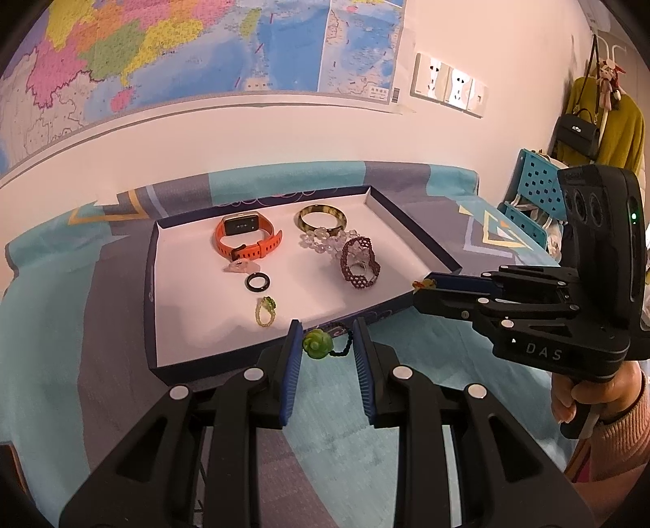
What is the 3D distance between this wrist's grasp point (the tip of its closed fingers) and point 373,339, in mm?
89

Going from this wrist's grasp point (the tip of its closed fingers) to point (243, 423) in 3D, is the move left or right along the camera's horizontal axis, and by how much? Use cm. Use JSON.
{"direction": "left", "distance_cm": 2.2}

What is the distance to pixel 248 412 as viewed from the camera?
6.1 cm

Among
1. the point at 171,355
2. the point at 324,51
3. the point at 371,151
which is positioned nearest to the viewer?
the point at 171,355

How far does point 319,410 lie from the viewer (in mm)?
154

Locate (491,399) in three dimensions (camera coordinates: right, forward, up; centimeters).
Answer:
(5.2, 5.7, -4.3)

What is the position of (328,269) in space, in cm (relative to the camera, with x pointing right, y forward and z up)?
(0.3, 25.7, -0.7)

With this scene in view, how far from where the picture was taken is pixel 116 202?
0.248m

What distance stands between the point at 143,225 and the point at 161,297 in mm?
149

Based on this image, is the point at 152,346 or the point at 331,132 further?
the point at 331,132

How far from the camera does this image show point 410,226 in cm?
30.3

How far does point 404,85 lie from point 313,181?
243 millimetres

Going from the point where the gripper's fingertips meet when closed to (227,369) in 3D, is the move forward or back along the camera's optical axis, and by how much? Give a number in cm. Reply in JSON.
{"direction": "forward", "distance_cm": 3.0}

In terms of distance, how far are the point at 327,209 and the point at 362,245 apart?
8.5 cm

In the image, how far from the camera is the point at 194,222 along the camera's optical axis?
0.263 m

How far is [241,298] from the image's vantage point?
21.5cm

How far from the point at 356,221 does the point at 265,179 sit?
0.145 m

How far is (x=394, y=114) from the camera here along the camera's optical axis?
1.233 feet

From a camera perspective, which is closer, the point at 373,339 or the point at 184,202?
the point at 373,339

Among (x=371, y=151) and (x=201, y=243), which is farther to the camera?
(x=371, y=151)

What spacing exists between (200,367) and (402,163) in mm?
468

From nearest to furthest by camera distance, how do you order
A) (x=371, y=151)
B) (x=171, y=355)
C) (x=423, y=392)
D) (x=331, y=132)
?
(x=423, y=392) < (x=171, y=355) < (x=331, y=132) < (x=371, y=151)

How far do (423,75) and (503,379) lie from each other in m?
0.477

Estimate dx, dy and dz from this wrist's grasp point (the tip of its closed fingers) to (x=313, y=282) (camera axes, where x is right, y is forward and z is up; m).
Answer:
(-0.012, 0.111, 0.015)

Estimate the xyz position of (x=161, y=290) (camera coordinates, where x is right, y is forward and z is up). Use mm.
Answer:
(-162, 205, -27)

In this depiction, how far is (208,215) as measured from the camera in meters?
0.268

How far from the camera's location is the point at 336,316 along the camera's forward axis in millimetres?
216
